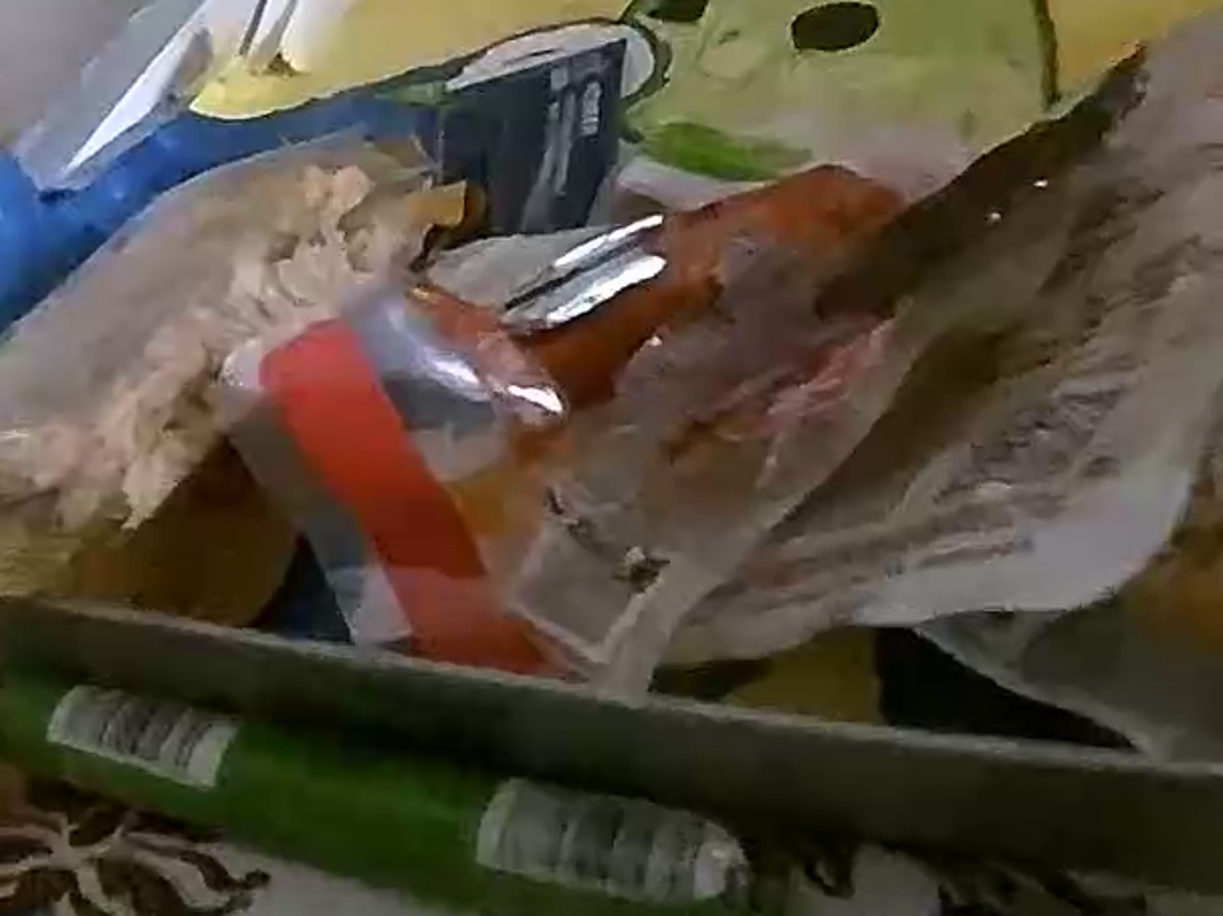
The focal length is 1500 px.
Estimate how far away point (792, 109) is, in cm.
29.6
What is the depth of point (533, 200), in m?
0.29
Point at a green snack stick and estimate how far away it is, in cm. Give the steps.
Position in the image: (586, 866)
Endpoints: (360, 877), (388, 747)
Apparent span = √((388 − 360)² + (877 − 747)²) = 133 px
True span ≈ 1.8 cm
Depth = focal length × true span ÷ apparent span = 1500 × 1.8 ÷ 133 = 20.3 cm
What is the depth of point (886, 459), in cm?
17.3
